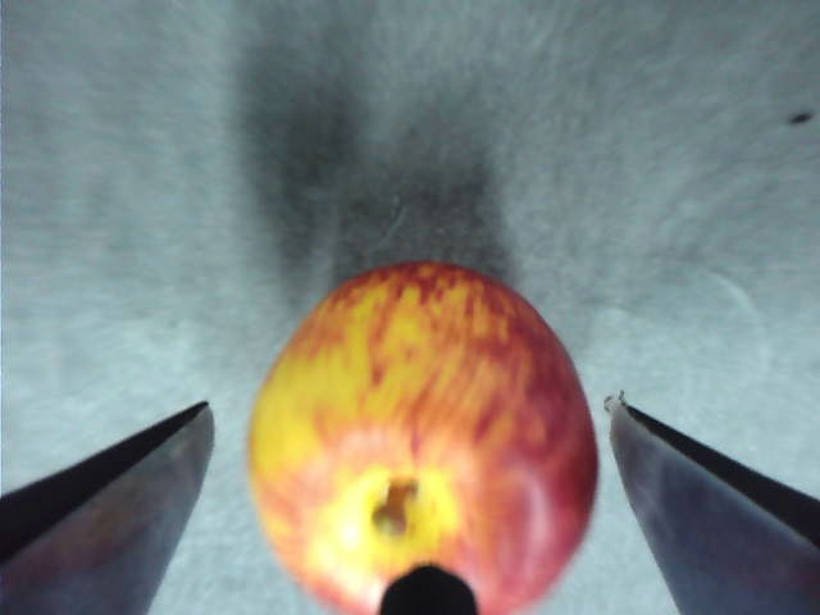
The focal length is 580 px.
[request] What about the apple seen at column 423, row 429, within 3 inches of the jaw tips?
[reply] yep
